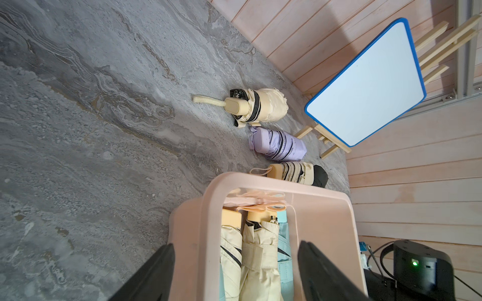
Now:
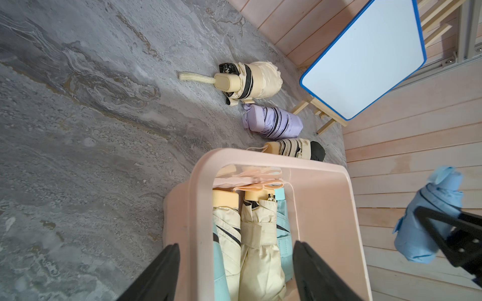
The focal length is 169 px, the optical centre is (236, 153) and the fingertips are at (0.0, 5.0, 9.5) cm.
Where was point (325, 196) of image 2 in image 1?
[327, 222]
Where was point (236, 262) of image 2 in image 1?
[235, 284]
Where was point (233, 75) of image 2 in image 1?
[242, 100]
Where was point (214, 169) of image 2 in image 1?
[225, 191]
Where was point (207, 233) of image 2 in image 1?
[216, 252]
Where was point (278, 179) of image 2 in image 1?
[281, 202]
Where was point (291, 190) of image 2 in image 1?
[293, 213]
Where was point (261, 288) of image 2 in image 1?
out of view
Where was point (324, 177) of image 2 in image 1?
[326, 203]
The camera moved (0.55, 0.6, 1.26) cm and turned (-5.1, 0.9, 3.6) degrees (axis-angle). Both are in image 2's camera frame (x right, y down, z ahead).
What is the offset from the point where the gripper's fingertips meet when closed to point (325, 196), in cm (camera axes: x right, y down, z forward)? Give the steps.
Same point in image 1: (327, 222)
Lens distortion: small
Without the rotation = (327, 222) rotated by (5.1, -0.9, -3.6) degrees = (324, 199)
Parallax in y = 199 - 196 = 3 px, too small to triangulate
Estimated depth: about 29.5 cm
Right of the camera: about 15.5 cm
Down from the camera: about 7.0 cm
Offset = (right, down, depth) - fingertips = (15.5, 7.0, 29.5) - (0.0, 5.0, 9.5) = (15.5, 2.0, 20.0) cm
Between the fingers? no
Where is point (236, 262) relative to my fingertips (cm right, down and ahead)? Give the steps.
Same point in image 1: (235, 284)
Lens distortion: small
Without the rotation = (235, 284) rotated by (5.1, -0.9, -3.6) degrees = (240, 261)
Parallax in x = 240 - 236 = 4 px, too small to triangulate
Estimated depth: about 22.6 cm
Right of the camera: about 0.0 cm
Down from the camera: about 13.6 cm
Offset = (right, down, depth) - fingertips = (0.0, 13.6, 22.6) - (0.0, 5.0, 9.5) = (0.0, 8.6, 13.1) cm
Between the fingers? no
